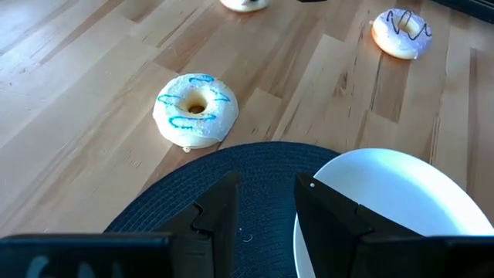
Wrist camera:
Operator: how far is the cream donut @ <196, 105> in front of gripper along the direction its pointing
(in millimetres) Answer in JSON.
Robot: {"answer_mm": 164}
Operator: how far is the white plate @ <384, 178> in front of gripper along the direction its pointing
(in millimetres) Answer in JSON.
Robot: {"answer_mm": 141}
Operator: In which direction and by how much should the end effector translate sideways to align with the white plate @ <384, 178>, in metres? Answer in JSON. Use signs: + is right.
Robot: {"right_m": 0.135}
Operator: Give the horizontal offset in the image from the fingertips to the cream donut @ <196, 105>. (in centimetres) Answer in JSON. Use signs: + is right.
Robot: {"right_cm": -6.6}
